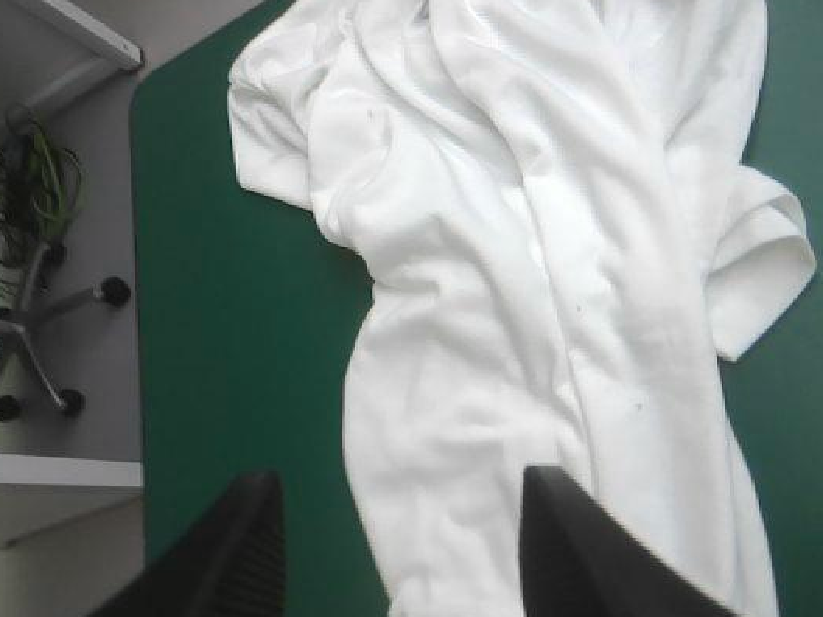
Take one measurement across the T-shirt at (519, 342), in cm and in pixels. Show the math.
True size ≈ 23.7 cm
Edges: (346, 375), (801, 289)
Size in the image = √((801 - 346)² + (375 - 289)²) = 463 px
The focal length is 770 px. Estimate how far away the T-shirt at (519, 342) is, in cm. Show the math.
Distance from the camera = focal length × true size / size in the image = 770 × 23.7 / 463 = 39.4 cm
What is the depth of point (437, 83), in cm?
45.9
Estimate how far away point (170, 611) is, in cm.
7.8
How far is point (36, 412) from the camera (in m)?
1.956
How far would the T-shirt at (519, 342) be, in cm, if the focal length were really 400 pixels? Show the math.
Distance from the camera = focal length × true size / size in the image = 400 × 23.7 / 463 = 20.5 cm
